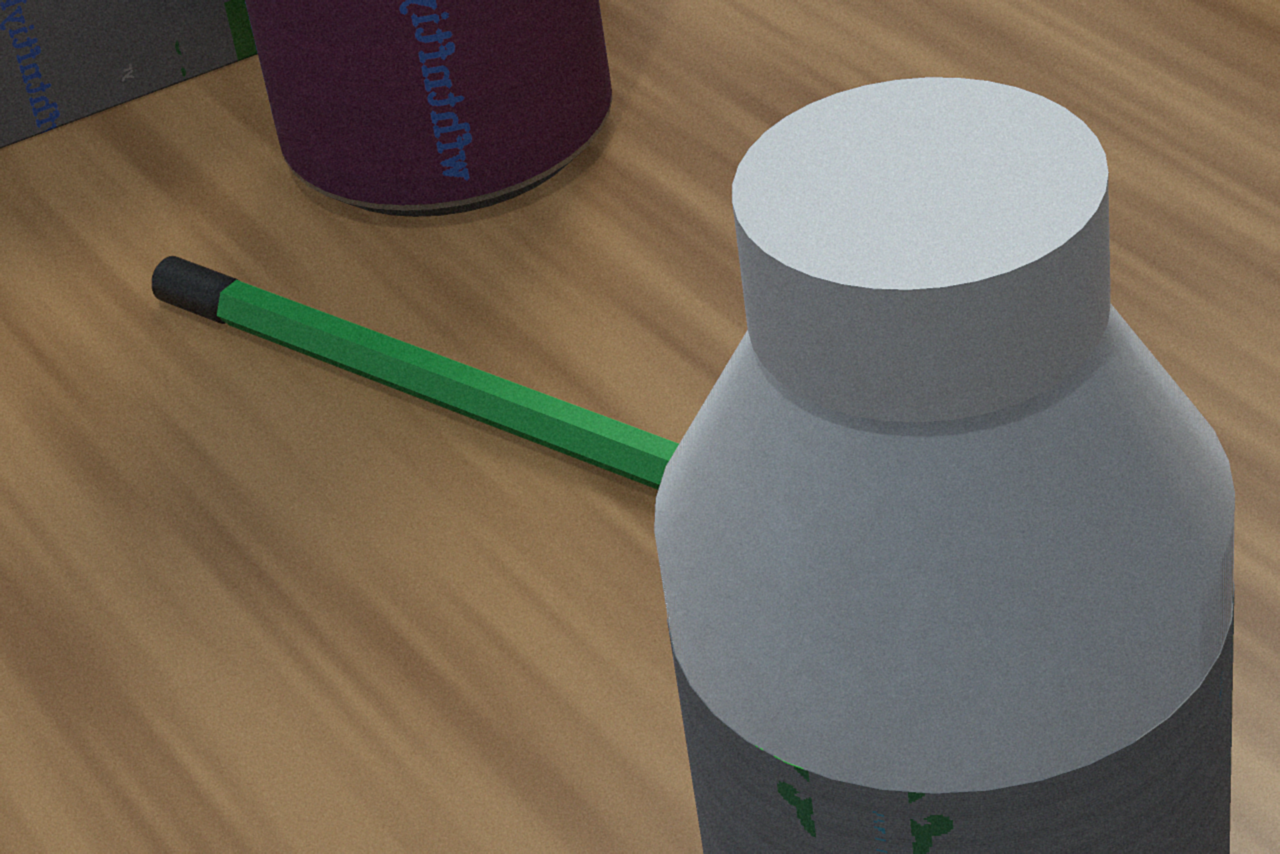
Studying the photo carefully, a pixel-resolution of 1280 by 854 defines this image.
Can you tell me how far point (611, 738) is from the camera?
332 millimetres

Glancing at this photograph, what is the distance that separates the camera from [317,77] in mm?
409

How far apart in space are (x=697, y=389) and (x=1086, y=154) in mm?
164

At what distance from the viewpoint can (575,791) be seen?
1.070 feet

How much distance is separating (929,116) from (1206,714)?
0.057 metres

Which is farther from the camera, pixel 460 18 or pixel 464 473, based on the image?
pixel 460 18

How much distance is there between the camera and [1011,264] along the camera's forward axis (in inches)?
8.35

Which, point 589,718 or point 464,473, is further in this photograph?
point 464,473

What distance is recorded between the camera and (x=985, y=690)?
22.4cm

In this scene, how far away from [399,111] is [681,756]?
0.404 ft

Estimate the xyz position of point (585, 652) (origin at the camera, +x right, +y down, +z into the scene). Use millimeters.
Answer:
(-7, 28, 345)

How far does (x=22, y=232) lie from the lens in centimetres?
43.5

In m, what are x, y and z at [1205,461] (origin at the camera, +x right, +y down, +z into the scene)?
(0.048, 0.003, 0.236)

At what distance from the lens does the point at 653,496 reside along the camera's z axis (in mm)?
366

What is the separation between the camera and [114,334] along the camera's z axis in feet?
1.345

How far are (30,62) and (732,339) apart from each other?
0.134m

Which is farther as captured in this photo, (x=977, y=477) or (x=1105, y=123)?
(x=1105, y=123)
